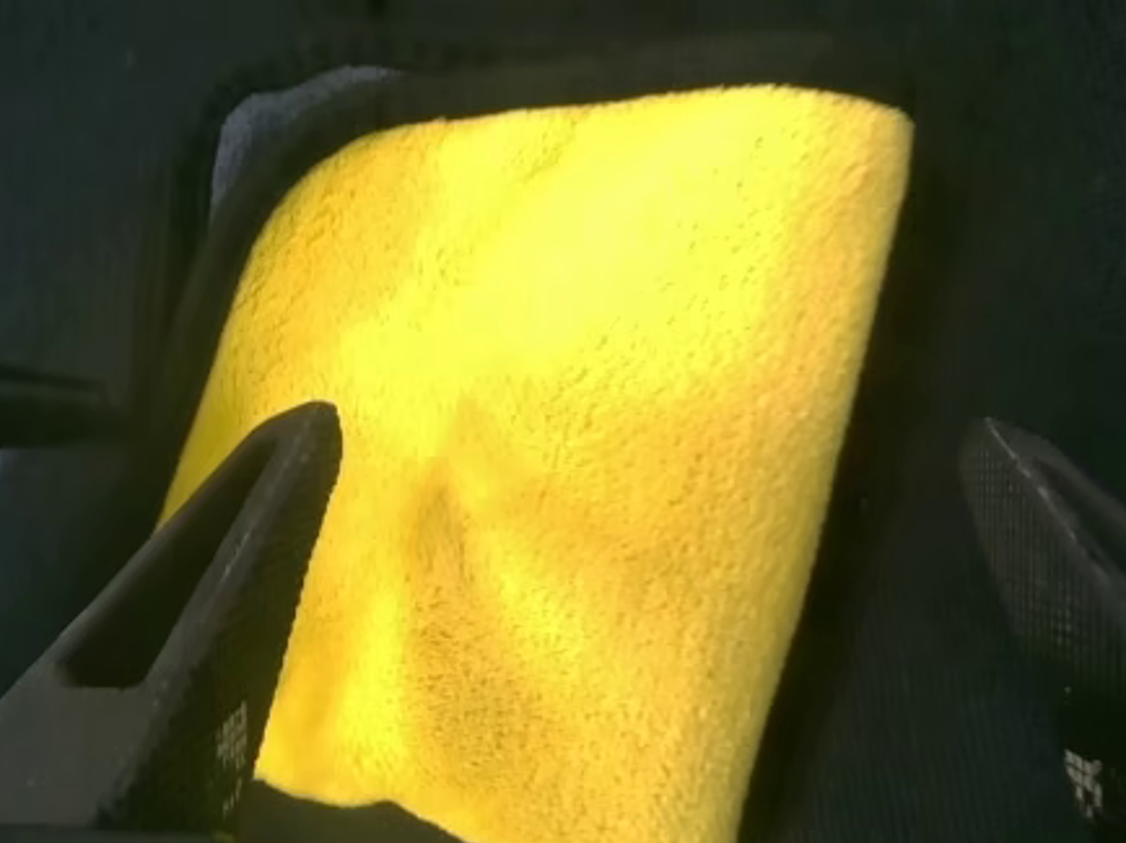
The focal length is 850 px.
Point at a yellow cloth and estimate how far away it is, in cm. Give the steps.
Location: (564, 286)
Opposite edges: (416, 812), (602, 104)
Size in pixels = sqrt((602 - 416)^2 + (812 - 104)^2) = 732 px
True size ≈ 12.5 cm
Depth = focal length * true size / size in pixels = 850 * 12.5 / 732 = 14.5 cm
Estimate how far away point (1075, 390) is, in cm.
15.2
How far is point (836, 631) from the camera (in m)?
0.162
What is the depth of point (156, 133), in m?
0.227
